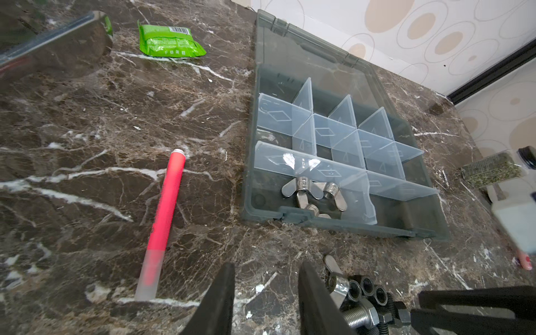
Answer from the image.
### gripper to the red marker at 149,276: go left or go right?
left

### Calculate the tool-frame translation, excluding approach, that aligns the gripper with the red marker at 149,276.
left by 0.098 meters, down by 0.063 meters

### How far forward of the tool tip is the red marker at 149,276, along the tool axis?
0.044 meters

